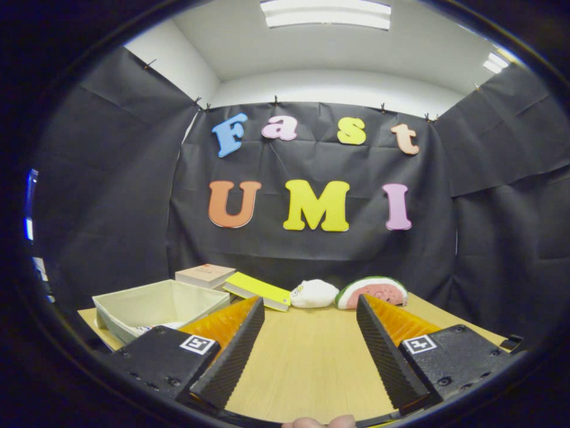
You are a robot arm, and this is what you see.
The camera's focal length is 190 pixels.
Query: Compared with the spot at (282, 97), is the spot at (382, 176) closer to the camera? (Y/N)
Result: Y
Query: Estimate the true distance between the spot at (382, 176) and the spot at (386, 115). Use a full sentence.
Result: The vector from the spot at (382, 176) to the spot at (386, 115) has a length of 49.3 cm.
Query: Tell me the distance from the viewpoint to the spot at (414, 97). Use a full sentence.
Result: From the viewpoint of this photo, the spot at (414, 97) is 90.7 cm away.
